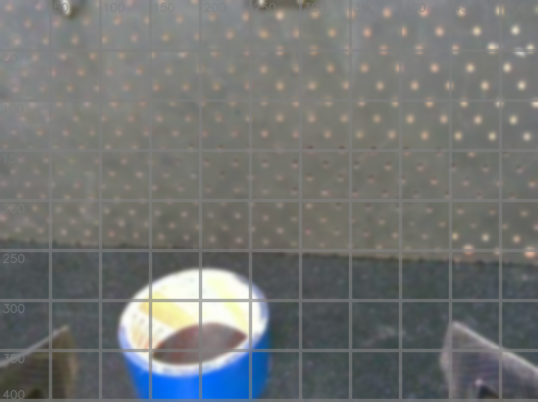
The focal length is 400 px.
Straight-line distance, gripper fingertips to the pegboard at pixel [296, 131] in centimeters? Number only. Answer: 25.0
